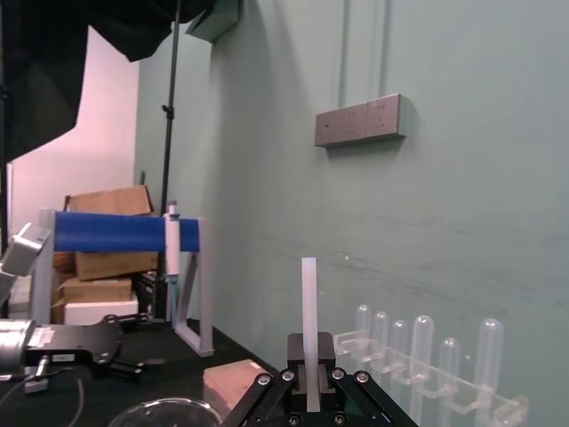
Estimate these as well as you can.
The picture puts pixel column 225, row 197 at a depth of 142.4 centimetres.
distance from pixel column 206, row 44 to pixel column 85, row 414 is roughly 157.2 centimetres
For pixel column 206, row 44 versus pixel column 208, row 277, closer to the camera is pixel column 208, row 277.
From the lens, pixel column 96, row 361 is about 40.0 centimetres away.
